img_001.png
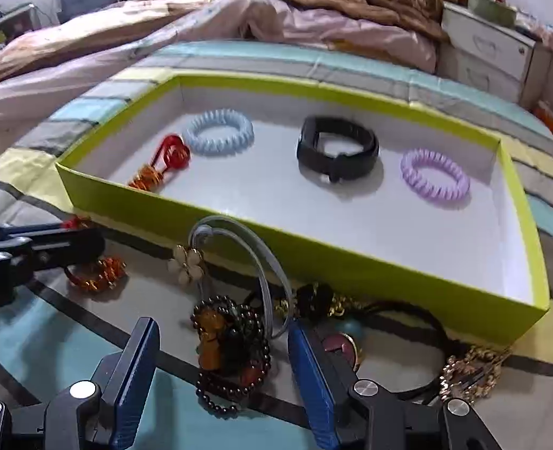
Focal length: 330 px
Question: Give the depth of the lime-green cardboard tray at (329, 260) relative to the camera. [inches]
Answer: Roughly 5.2 in.

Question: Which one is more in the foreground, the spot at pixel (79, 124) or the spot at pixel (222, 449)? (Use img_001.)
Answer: The spot at pixel (222, 449).

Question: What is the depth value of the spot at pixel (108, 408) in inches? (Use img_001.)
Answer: Roughly 2.4 in.

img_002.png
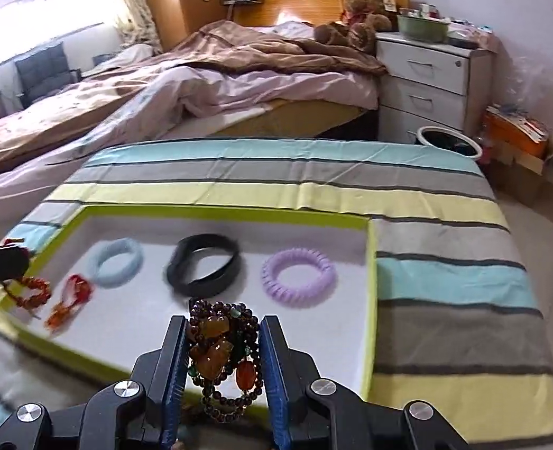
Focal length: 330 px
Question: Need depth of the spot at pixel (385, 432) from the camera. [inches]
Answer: Roughly 2.6 in.

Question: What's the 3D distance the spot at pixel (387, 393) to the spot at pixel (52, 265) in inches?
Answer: Roughly 11.8 in.

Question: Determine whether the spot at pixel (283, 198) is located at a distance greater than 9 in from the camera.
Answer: Yes.

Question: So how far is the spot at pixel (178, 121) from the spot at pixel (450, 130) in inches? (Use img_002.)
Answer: Roughly 37.1 in.

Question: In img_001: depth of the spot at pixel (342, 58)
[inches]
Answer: Roughly 15.2 in.

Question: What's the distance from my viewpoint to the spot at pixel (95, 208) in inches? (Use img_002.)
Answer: Roughly 11.8 in.

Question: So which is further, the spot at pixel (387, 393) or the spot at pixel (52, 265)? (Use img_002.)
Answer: The spot at pixel (52, 265).

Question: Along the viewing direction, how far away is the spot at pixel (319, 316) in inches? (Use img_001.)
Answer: Roughly 5.3 in.

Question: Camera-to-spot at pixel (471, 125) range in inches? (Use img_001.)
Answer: Roughly 11.4 in.

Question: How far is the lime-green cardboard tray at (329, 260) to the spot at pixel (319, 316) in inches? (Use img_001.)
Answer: Roughly 1.0 in.

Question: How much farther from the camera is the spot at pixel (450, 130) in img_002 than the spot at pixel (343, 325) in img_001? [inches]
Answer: 36.2 in.

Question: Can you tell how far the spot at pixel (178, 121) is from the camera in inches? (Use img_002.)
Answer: Roughly 33.9 in.

